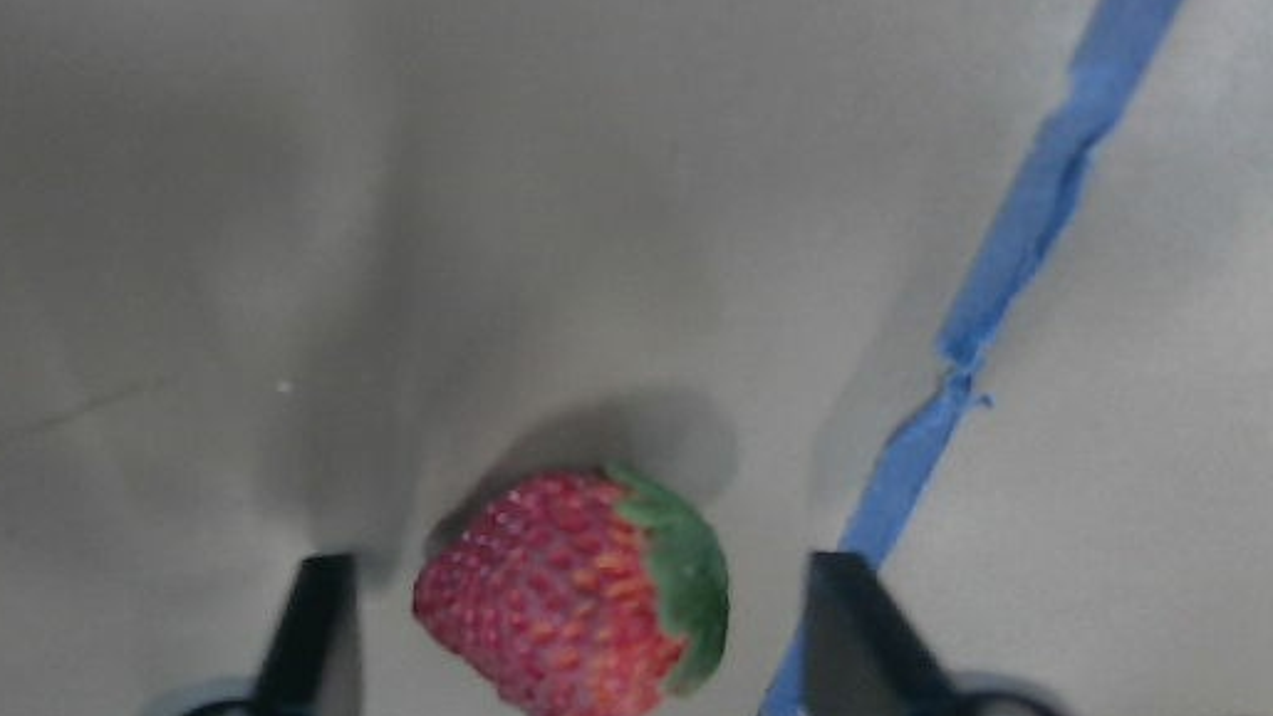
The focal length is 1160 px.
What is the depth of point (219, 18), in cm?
9.9
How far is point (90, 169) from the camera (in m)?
0.106
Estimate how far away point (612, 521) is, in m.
0.134
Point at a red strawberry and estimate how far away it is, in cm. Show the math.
Position in the image: (583, 590)
Opposite edges: (493, 500), (680, 694)
Apparent size = sqrt((680 - 493)^2 + (694 - 500)^2) = 269 px
Real size: about 3.1 cm
Distance = focal length * real size / apparent size = 1160 * 3.1 / 269 = 13.4 cm
